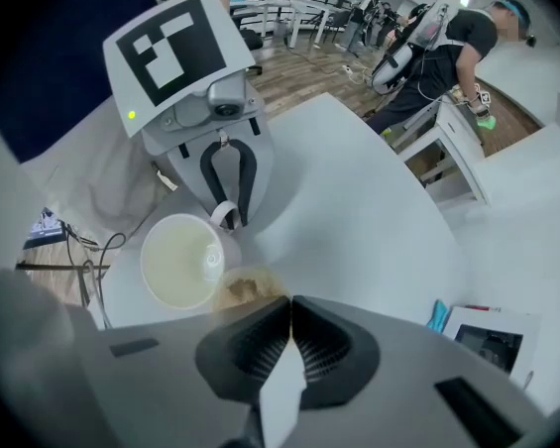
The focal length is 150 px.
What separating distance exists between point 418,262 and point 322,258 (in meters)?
0.22

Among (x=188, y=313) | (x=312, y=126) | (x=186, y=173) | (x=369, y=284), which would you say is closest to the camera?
(x=186, y=173)

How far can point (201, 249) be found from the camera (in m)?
0.17

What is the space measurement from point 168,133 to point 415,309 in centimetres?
46.0

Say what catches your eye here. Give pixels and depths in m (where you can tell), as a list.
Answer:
- sponge (246, 290)
- bare cup (179, 261): 0.146 m

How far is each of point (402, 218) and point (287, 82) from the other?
1.93m

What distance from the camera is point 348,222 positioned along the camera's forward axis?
23.3cm

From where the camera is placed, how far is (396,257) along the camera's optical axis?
0.23m

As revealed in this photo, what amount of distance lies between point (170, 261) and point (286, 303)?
0.12 metres

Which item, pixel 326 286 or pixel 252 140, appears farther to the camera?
pixel 326 286

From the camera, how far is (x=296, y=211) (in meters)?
0.23

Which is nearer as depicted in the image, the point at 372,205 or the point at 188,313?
the point at 188,313

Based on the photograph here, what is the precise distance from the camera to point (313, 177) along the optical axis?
24.1 cm

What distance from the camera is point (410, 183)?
26.6cm

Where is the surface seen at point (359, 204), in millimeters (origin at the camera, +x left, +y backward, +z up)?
(-139, -241, 34)

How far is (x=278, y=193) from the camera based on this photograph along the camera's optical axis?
230mm

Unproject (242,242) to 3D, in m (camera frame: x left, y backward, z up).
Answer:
(0.054, -0.210, -0.026)

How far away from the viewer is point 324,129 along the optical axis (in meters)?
0.27
